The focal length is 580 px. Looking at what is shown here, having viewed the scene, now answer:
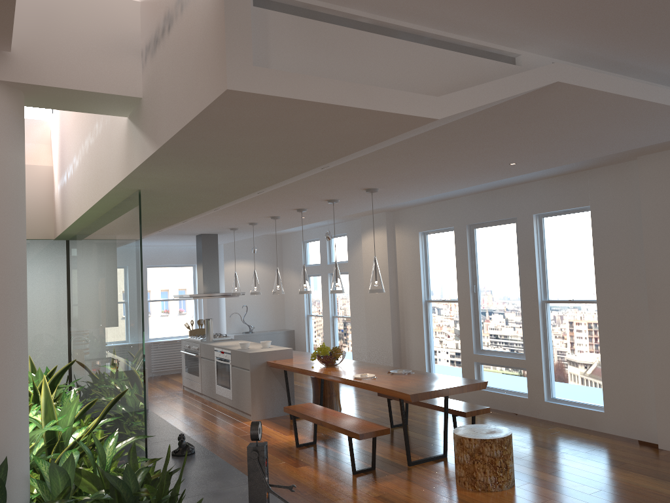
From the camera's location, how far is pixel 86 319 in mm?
5450

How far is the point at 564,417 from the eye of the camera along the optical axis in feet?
20.8

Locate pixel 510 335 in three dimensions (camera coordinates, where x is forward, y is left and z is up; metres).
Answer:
(7.08, -2.14, -1.03)

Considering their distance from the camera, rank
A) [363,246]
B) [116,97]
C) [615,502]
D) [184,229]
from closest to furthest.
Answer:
[116,97] → [615,502] → [184,229] → [363,246]

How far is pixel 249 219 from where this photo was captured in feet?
24.7

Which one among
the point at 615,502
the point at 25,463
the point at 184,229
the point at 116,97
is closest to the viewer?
the point at 25,463

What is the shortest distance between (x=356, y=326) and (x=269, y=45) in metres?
8.08

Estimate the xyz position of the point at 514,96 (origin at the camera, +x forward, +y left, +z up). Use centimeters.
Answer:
(270, -84, 72)

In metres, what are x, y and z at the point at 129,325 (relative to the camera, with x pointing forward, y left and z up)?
(3.80, 1.34, -0.49)

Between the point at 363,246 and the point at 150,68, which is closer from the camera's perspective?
the point at 150,68

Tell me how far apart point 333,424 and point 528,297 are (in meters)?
2.93

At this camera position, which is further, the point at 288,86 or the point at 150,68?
the point at 150,68

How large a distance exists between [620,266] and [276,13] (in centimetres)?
488

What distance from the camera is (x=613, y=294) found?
19.1ft

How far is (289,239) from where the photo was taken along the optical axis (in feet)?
39.4

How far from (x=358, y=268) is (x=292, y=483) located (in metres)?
5.29

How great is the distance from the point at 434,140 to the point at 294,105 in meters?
1.87

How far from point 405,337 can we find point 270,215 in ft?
9.73

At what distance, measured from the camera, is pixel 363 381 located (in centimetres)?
550

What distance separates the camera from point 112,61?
2.74 metres

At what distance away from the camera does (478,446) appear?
14.6 feet

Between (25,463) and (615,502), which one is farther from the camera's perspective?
(615,502)

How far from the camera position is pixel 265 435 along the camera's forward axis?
640 cm
